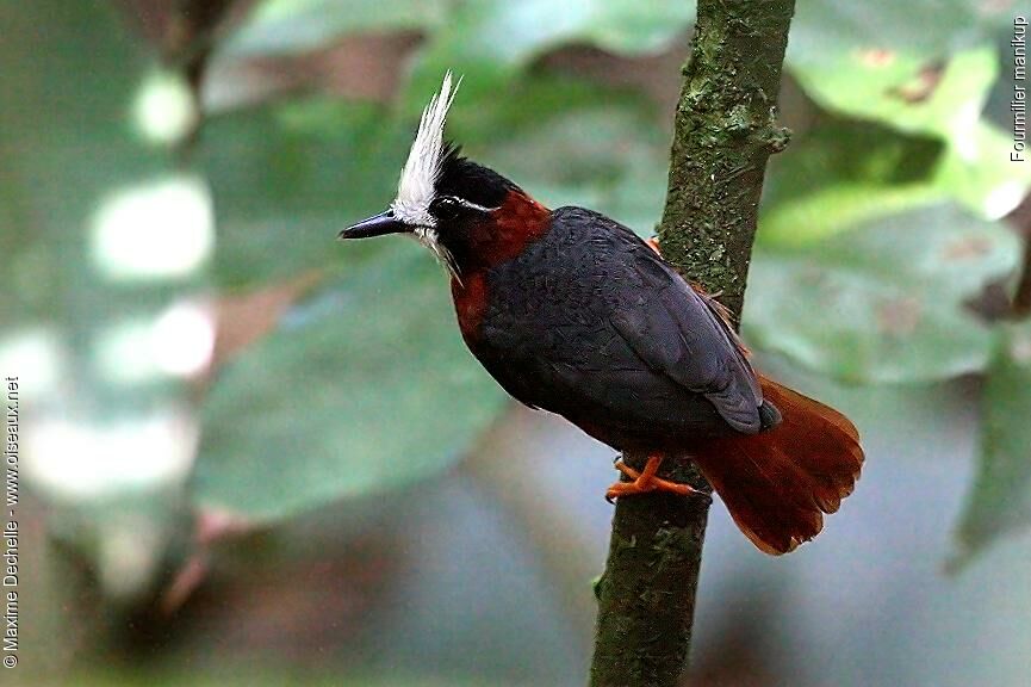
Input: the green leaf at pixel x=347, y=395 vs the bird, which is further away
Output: The green leaf.
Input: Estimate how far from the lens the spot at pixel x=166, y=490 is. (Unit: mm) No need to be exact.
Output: 609 mm.
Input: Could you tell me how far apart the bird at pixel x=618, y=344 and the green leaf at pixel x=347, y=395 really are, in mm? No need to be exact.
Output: 205 mm.
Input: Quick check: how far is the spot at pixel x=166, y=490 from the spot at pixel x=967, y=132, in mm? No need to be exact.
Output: 297 mm.
